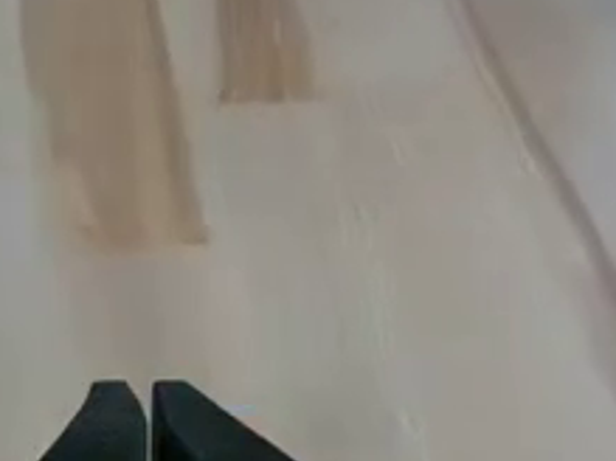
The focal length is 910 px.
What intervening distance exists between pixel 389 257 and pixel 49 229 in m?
0.089

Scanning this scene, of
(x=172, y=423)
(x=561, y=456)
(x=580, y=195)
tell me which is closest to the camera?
(x=172, y=423)

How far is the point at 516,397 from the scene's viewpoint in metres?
0.233

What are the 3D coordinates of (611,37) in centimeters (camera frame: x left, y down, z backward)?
(-9.0, -5.9, -31.7)

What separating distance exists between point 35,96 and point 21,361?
8.7 centimetres

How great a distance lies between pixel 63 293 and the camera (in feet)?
0.727

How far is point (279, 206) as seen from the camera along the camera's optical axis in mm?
252

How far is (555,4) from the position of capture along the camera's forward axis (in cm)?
32.3

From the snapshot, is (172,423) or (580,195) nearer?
(172,423)

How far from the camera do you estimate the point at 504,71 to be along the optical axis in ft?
0.984

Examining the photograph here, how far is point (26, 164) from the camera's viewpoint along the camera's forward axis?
0.243 m

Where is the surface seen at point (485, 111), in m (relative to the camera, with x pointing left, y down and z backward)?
(-0.049, -0.034, -0.288)

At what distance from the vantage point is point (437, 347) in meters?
0.236

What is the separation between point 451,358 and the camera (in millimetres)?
235

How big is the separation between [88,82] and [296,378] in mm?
108

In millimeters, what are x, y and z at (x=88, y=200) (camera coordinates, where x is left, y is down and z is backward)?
(58, -8, -240)

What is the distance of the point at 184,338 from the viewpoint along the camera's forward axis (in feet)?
0.727

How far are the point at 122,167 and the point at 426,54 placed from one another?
0.341 ft

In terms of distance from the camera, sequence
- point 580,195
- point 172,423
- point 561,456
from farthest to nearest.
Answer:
point 580,195 → point 561,456 → point 172,423

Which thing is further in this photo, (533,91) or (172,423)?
(533,91)

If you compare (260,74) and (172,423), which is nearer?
(172,423)

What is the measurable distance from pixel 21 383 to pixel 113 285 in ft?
0.117

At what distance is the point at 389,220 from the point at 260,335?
0.052 metres
